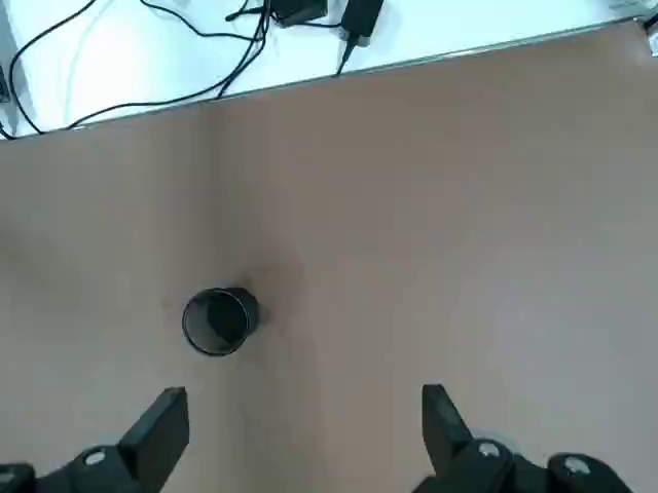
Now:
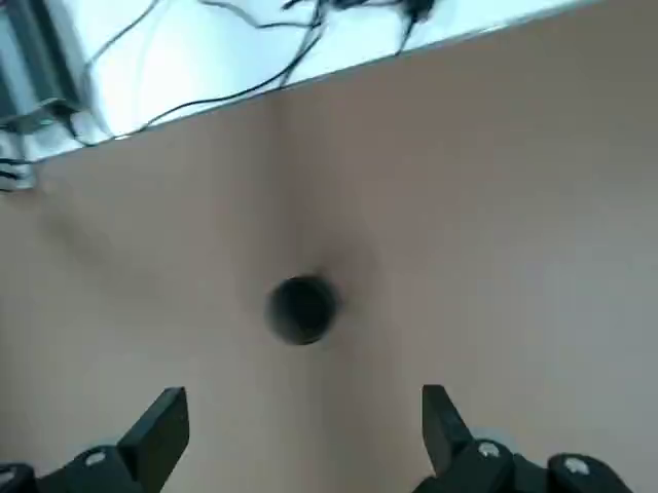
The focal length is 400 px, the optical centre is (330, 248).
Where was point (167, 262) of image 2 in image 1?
[88, 265]
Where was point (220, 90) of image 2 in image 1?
[157, 95]
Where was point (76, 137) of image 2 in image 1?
[2, 128]
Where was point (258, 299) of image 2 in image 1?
[181, 308]
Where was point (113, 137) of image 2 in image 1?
[41, 131]
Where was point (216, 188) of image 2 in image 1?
[146, 192]
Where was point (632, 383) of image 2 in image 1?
[535, 405]
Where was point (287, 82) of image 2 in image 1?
[226, 93]
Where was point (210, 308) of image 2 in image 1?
[130, 315]
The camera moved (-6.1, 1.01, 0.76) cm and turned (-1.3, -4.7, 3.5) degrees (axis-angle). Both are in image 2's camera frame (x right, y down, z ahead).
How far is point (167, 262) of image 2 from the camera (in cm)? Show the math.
Match in image 1: (88, 265)
Lens distortion: small
Without the rotation = (88, 265) rotated by (1.3, 4.7, -3.5) degrees = (132, 268)
Parallax in x = 132 - 167 = -35 px
Pixels from centre = 132 - 330 = -198 px
Depth = (focal length · move right - pixels from centre · move ahead) / parallax = (400 · (-6.1) - (-198) · 0.76) / (-35) = (-2440 - (-150.48)) / (-35) = -2289.52 / (-35) = 65.4 cm
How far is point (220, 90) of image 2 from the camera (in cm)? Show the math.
Match in image 1: (157, 95)
Lens distortion: small
Without the rotation = (157, 95) rotated by (1.3, 4.7, -3.5) degrees = (184, 99)
Parallax in x = 184 - 220 = -36 px
Pixels from centre = 184 - 330 = -146 px
Depth = (focal length · move right - pixels from centre · move ahead) / parallax = (400 · (-6.1) - (-146) · 0.76) / (-36) = (-2440 - (-110.96)) / (-36) = -2329.04 / (-36) = 64.7 cm
